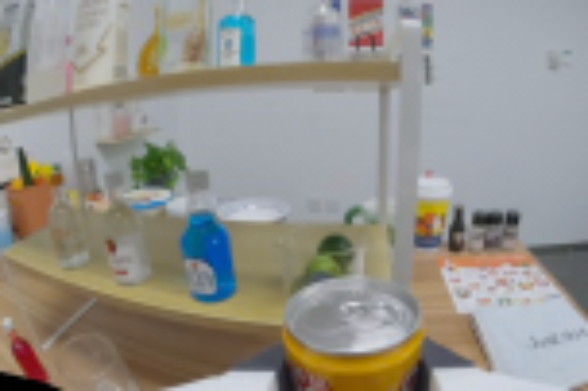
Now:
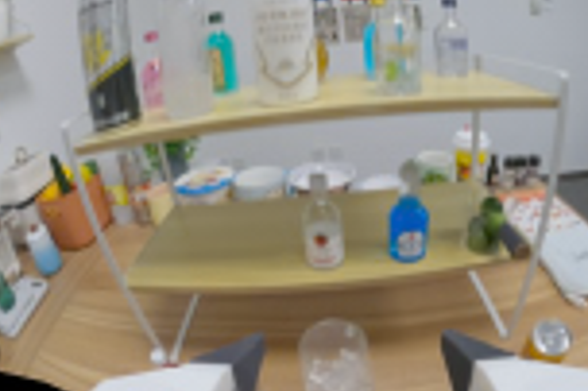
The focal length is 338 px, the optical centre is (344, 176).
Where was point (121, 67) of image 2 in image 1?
[14, 60]
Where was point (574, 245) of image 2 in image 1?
[536, 327]
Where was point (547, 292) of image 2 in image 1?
hidden
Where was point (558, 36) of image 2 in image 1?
[578, 94]
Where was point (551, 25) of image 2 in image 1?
[570, 81]
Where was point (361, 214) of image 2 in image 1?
hidden
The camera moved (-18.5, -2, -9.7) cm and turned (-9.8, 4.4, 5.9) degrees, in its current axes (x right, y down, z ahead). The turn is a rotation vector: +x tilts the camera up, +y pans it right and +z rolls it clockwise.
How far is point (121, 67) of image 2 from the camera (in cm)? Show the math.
Same point in image 1: (14, 60)
Lens distortion: too large to triangulate
Depth ≈ 25.3 cm
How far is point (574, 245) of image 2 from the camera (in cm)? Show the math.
Same point in image 1: (536, 327)
Lens distortion: too large to triangulate
Depth ≈ 52.8 cm
